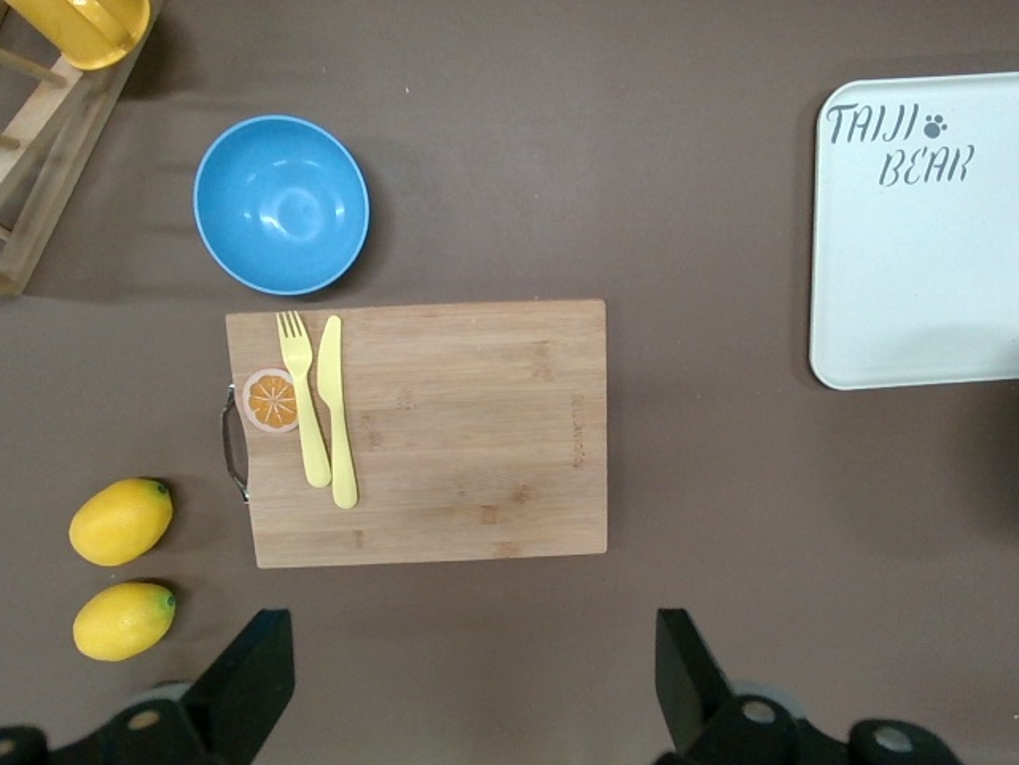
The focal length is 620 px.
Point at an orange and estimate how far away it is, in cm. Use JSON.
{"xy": [266, 397], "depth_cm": 54.1}
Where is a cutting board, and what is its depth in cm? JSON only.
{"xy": [475, 399], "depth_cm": 55.0}
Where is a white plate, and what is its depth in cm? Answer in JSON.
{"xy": [917, 155], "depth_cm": 53.3}
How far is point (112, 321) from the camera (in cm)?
53.7
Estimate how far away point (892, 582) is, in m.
0.609
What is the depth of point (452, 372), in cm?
54.4
